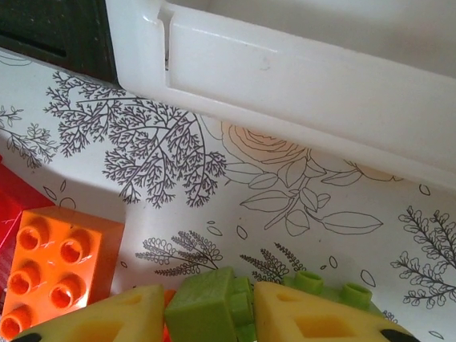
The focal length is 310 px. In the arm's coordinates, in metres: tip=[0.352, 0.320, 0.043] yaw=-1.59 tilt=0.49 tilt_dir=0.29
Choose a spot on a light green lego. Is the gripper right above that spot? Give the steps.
Light green lego: at (208, 314)
Spot straight below the gripper: (209, 297)
Gap right in the image ≈ 0.000 m
Gap up in the image ≈ -0.003 m
Image right, in the arm's axes = (cos(yaw), sin(yaw)) = (cos(-1.59), sin(-1.59)) = (-0.019, -1.000)
Image up, in the arm's axes = (-sin(yaw), cos(yaw)) = (1.000, -0.019)
Move = gap right × image right + gap up × image up = 0.000 × (-0.019, -1.000) + (-0.003) × (1.000, -0.019) = (-0.003, 0.000) m
Target = tip + move = (0.352, 0.320) + (-0.003, 0.000) = (0.349, 0.320) m
Length of the move = √((-0.003)² + 0.000²) = 0.003 m
Lined up (within 0.02 m)? 0.003 < 0.02, so yes
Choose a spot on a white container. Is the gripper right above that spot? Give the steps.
White container: at (345, 70)
Spot straight below the gripper: (209, 297)
Gap right in the image ≈ 0.036 m
Gap up in the image ≈ 0.060 m
Image right, in the arm's axes = (cos(yaw), sin(yaw)) = (cos(-1.59), sin(-1.59)) = (-0.019, -1.000)
Image up, in the arm's axes = (-sin(yaw), cos(yaw)) = (1.000, -0.019)
Move = gap right × image right + gap up × image up = 0.036 × (-0.019, -1.000) + 0.060 × (1.000, -0.019) = (0.059, -0.037) m
Target = tip + move = (0.352, 0.320) + (0.059, -0.037) = (0.411, 0.283) m
Length of the move = √(0.059² + (-0.037)²) = 0.070 m
Lined up (within 0.02 m)? 0.070 ≥ 0.02, so no
